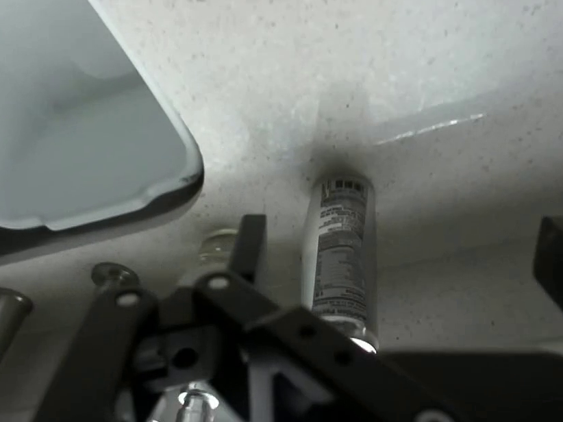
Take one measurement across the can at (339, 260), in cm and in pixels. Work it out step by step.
Actual size ≈ 5.7 cm
Edges: (301, 262), (375, 260)
Size in pixels = √((375 − 301)² + (262 − 260)²) = 74 px
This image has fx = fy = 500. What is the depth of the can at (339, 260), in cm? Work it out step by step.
Distance from the camera = focal length × actual size ÷ size in pixels = 500 × 5.7 ÷ 74 = 38.5 cm
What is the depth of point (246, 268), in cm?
12.6
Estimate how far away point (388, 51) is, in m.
0.359
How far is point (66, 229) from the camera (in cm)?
56.2
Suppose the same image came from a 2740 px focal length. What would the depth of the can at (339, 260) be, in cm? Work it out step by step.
Distance from the camera = focal length × actual size ÷ size in pixels = 2740 × 5.7 ÷ 74 = 211.1 cm
